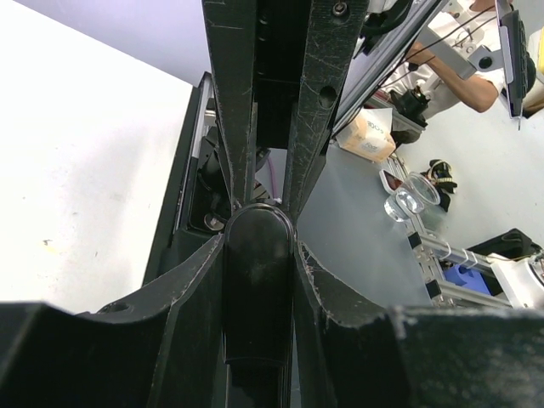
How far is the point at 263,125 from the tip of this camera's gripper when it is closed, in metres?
0.074

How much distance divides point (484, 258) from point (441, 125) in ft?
6.880

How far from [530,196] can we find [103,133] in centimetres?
230.3

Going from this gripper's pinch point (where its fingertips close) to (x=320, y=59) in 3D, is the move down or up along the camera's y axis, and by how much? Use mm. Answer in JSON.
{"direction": "up", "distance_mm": 80}

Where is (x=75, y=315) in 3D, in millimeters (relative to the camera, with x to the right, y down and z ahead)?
(-24, 13, 40)

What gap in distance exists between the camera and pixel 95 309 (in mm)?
339

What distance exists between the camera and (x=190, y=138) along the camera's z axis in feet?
1.874

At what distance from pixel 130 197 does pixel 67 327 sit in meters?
0.431

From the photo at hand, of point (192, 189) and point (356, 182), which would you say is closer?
point (192, 189)

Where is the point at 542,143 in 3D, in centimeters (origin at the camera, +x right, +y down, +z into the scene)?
(162.8, -38.5, 197.3)

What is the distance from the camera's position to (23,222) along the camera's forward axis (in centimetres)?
35.2

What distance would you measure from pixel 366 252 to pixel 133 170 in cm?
43.9

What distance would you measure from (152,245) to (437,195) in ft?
2.144

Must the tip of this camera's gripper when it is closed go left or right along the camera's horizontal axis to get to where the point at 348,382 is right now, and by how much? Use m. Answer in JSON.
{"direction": "right", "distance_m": 0.017}

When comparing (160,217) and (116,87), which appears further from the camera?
(116,87)

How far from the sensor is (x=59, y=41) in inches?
21.50

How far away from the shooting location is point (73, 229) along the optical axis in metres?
0.376

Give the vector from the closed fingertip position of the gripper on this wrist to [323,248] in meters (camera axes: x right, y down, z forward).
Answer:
(0.097, 0.054, 0.433)

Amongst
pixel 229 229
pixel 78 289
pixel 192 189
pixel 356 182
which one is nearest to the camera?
pixel 229 229

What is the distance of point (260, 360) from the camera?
13.0 centimetres

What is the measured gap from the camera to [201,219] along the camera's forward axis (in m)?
0.463

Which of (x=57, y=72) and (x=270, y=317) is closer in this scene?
(x=270, y=317)

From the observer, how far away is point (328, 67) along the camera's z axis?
142 millimetres

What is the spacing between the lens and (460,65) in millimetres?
681

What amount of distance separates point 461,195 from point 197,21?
2251 mm

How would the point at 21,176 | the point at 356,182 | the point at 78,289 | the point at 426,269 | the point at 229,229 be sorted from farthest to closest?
the point at 356,182
the point at 426,269
the point at 21,176
the point at 78,289
the point at 229,229

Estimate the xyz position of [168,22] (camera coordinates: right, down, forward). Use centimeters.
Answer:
(-19.1, -34.8, 62.2)
